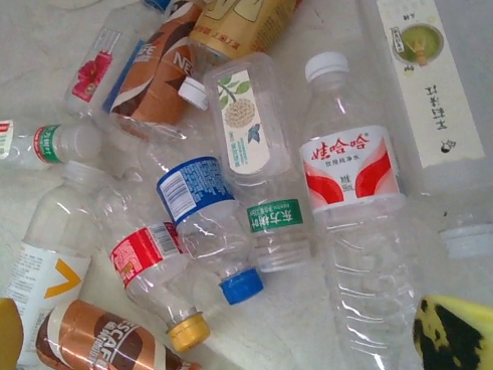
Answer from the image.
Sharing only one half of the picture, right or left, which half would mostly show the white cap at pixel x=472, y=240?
right
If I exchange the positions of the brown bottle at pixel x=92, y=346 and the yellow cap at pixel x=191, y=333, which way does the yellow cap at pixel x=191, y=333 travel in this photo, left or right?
left
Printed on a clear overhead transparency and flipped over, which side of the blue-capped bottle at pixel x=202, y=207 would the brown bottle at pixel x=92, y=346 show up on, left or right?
right
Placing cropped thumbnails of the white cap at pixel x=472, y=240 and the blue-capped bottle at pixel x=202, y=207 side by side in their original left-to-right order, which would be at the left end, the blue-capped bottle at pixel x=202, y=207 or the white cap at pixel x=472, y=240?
the blue-capped bottle
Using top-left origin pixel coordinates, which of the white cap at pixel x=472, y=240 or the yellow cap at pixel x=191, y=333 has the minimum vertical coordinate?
the white cap
